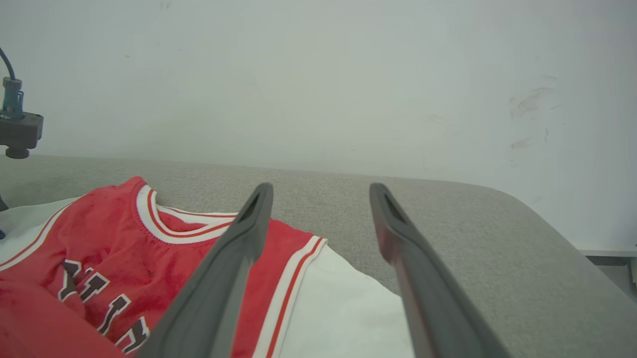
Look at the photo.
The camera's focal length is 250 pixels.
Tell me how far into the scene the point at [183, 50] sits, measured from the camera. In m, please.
0.479 m.

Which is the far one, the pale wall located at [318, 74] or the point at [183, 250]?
The pale wall located at [318, 74].

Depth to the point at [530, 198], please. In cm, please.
58.7 cm.

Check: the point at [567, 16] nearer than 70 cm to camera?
Yes.

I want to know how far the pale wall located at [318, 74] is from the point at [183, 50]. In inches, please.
10.9 in.

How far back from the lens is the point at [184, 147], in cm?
58.2 cm.

